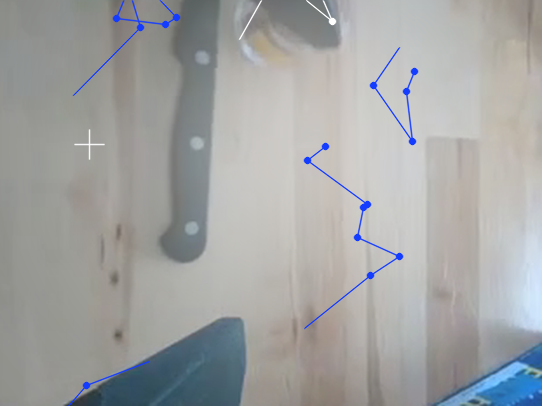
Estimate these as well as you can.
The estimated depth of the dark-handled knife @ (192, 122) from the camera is 11 in.
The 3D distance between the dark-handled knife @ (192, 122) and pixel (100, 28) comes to 2 in.
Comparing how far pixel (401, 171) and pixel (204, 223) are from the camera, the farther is pixel (401, 171).
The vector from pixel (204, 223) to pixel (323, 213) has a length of 3 in.
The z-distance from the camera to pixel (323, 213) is 12 in.
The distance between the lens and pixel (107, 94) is 11 in.
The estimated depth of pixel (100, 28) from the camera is 11 in.
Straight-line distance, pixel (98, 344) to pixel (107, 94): 4 in.
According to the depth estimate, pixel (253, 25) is 11 in from the camera.
